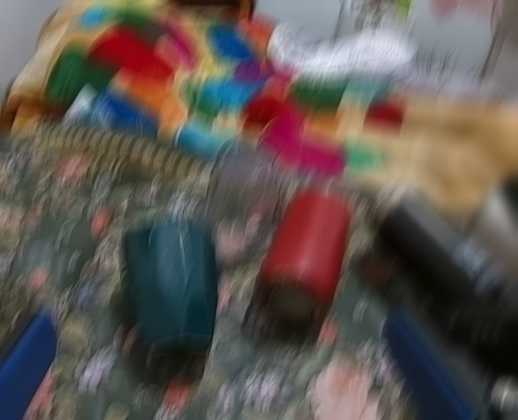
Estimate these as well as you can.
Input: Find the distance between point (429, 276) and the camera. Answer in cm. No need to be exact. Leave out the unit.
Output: 29
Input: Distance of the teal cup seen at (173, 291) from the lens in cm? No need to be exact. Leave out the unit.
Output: 24
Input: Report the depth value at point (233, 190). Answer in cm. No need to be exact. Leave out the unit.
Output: 31
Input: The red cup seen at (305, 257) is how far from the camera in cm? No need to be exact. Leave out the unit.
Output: 28
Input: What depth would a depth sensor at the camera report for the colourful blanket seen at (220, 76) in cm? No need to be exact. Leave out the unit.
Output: 87
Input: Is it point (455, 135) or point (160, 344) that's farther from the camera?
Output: point (455, 135)
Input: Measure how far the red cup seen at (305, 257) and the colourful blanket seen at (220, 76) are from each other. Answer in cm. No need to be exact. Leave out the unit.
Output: 69
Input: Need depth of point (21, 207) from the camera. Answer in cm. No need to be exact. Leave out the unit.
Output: 43
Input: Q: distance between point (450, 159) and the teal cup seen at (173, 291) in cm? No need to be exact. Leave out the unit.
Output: 62
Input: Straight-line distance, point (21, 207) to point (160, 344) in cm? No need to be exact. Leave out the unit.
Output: 33
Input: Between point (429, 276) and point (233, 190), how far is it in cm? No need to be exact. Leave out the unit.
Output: 17
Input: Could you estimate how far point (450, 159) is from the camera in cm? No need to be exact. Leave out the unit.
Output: 67
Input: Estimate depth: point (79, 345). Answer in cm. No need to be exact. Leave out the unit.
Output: 25
